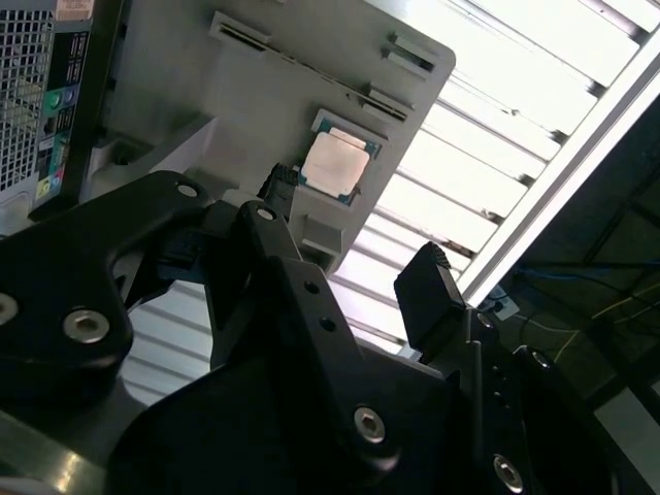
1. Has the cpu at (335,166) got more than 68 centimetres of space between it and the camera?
no
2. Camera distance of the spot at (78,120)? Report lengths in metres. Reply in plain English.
The distance between the lens and the spot at (78,120) is 0.300 metres.
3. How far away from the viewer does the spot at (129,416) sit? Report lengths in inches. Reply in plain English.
The distance between the lens and the spot at (129,416) is 2.4 inches.
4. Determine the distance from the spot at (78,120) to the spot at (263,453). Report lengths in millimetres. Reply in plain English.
Measured in 3D, the distance from the spot at (78,120) to the spot at (263,453) is 320 millimetres.
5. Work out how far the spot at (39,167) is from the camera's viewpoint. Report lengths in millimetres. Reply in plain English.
The range from the camera to the spot at (39,167) is 284 millimetres.
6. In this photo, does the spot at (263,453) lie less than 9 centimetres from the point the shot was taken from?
yes
